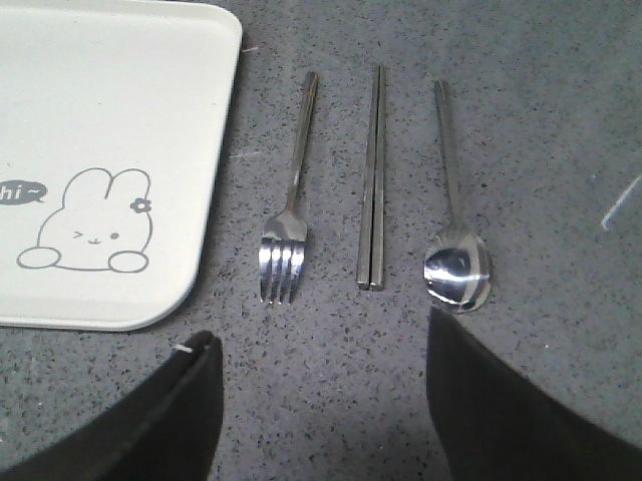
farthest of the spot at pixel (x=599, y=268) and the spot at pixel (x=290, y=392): spot at pixel (x=599, y=268)
